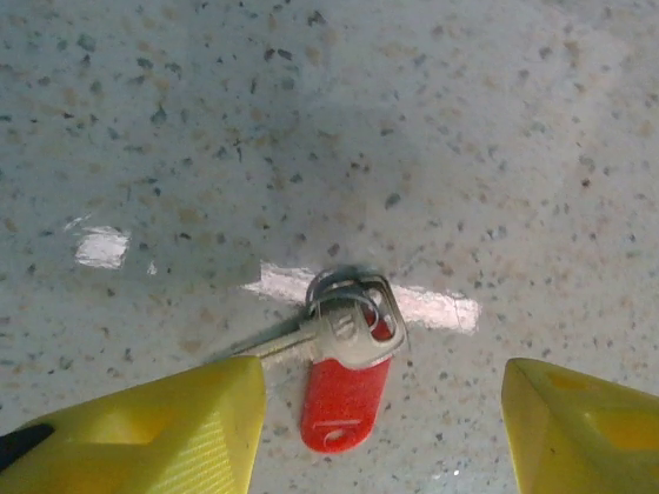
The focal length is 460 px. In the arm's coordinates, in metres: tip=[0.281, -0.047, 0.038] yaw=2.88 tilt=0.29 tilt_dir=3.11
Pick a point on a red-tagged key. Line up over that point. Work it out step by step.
Red-tagged key: at (345, 394)
Going straight down, the gripper lands at: (353, 303)
Offset right in the image ≈ -0.003 m
Offset up in the image ≈ -0.030 m
Image right, in the arm's axes = (cos(yaw), sin(yaw)) = (cos(2.88), sin(2.88)) = (-0.966, 0.259)
Image up, in the arm's axes = (-sin(yaw), cos(yaw)) = (-0.259, -0.966)
Move = offset right · image right + offset up · image up = -0.003 · (-0.966, 0.259) + (-0.030) · (-0.259, -0.966) = (0.011, 0.028) m
Target = tip + move = (0.281, -0.047) + (0.011, 0.028) = (0.292, -0.019) m
Distance to move = √(0.011² + 0.028²) = 0.030 m
Already lined up (within 0.02 m)? 0.030 ≥ 0.02, so no
